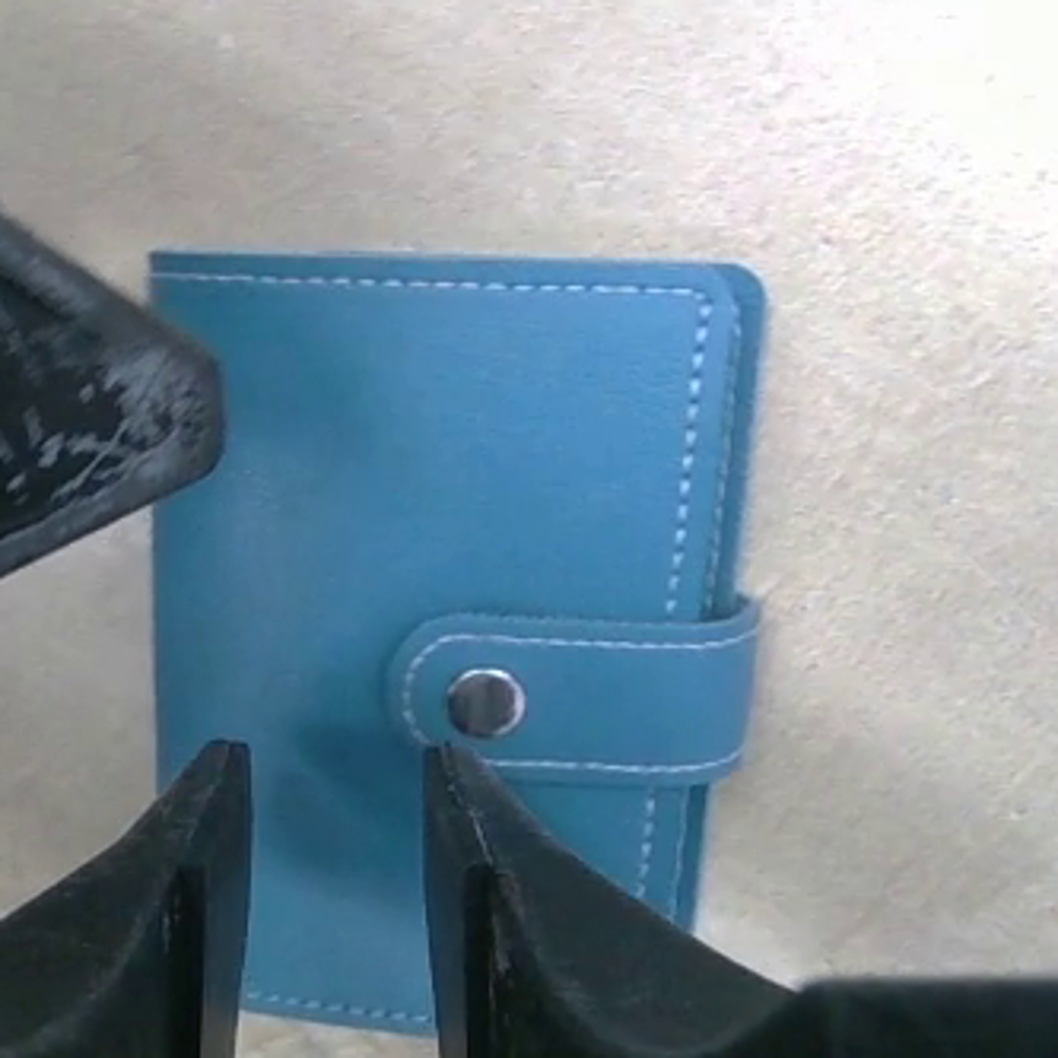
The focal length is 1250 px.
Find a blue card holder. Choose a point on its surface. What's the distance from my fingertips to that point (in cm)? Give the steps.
Where the fingertips would meet: at (335, 769), depth ≈ 15.0 cm
Blue card holder: at (462, 532), depth ≈ 15.2 cm
Forward = object depth - fingertip depth = 15.2 - 15.0 = 0.2 cm
Right of the fingertips ≈ 1.5 cm
Down from the fingertips ≈ -2.9 cm
Straight-line distance = √(forward² + right² + down²) = √(0.2² + 1.5² + (-2.9)²) = 3.3 cm
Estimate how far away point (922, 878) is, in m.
0.175
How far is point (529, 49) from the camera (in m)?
0.156
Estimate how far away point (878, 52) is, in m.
0.148
